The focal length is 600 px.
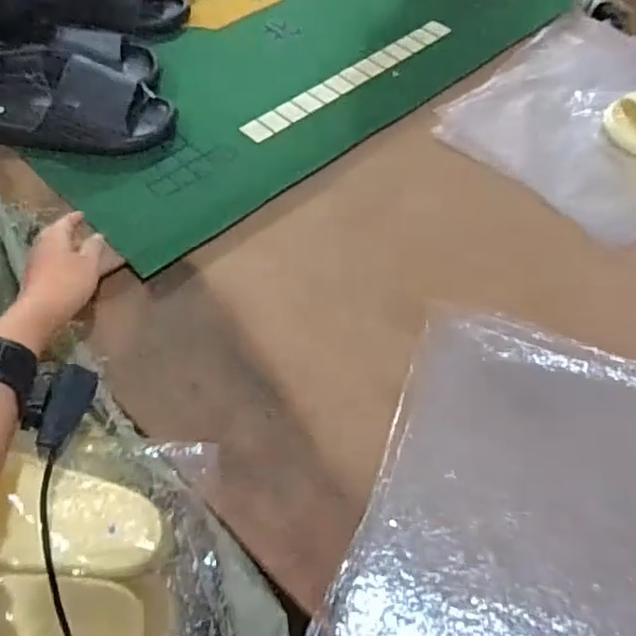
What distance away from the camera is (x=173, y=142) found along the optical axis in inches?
29.66

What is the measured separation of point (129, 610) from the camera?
519 millimetres

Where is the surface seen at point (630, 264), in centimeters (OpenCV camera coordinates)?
(36.4, -6.0, 70.8)

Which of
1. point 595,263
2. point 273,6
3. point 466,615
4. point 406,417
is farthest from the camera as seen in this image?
point 273,6

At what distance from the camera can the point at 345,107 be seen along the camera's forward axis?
802 mm

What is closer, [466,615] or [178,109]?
[466,615]

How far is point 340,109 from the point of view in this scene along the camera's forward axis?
31.52 inches

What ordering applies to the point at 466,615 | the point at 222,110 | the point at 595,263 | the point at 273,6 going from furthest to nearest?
1. the point at 273,6
2. the point at 222,110
3. the point at 595,263
4. the point at 466,615

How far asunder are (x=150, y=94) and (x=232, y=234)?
241 millimetres

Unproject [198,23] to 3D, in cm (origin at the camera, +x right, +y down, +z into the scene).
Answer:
(-17.4, -42.5, 89.6)

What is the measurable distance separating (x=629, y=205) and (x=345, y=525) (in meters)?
0.521

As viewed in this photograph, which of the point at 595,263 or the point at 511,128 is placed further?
the point at 511,128

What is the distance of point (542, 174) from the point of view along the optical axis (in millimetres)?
768

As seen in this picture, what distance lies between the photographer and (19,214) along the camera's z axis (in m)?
0.645

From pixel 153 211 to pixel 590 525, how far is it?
55.2cm

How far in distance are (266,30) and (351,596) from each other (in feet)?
2.562

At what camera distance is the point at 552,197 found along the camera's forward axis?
0.749 m

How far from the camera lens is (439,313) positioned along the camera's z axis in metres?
0.631

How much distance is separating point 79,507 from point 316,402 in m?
0.234

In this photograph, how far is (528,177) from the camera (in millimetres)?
769

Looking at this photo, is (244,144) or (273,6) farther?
(273,6)

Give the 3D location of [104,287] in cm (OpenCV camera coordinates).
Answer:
(-22.9, -3.2, 63.9)

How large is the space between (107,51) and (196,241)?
30.1cm
